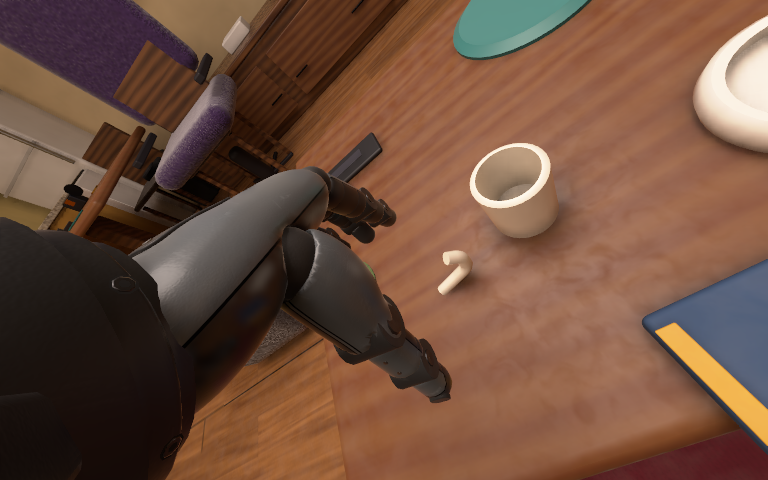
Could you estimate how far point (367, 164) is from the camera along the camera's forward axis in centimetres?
67.2

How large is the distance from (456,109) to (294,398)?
116.1 cm

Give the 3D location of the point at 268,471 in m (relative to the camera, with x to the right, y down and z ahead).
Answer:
(-0.434, 0.870, 1.020)

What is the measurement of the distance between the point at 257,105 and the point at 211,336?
7.958 feet

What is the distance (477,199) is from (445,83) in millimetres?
418

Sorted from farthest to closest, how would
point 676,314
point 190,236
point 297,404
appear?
point 297,404, point 676,314, point 190,236

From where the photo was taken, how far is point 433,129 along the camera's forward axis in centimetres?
58.6

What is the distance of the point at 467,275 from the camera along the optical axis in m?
0.412

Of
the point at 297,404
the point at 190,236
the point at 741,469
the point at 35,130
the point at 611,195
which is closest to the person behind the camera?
the point at 190,236

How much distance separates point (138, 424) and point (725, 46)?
548 millimetres

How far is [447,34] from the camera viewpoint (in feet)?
2.280

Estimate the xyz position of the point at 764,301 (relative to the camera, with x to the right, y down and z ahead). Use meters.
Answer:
(0.315, 0.051, 0.224)

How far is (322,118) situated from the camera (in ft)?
6.483

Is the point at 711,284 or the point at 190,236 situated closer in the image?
the point at 190,236

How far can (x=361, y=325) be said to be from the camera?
97mm

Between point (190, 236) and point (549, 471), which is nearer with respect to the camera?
point (190, 236)

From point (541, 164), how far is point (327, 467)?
3.509 ft

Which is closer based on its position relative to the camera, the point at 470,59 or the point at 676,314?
the point at 676,314

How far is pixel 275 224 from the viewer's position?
8.2 centimetres

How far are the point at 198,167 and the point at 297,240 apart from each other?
1877 millimetres

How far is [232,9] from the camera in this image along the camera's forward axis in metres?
2.218

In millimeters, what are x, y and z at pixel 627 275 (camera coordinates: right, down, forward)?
(271, 39, 302)

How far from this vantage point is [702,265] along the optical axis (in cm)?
27.1
